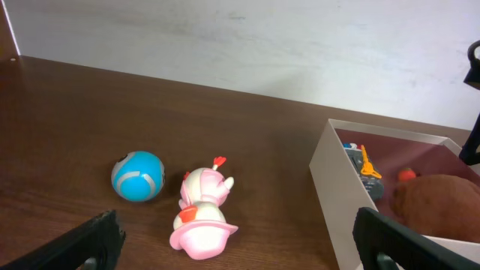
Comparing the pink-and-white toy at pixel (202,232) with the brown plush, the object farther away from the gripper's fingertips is the brown plush.
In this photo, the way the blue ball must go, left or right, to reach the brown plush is right.
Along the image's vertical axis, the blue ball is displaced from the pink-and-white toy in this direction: up.
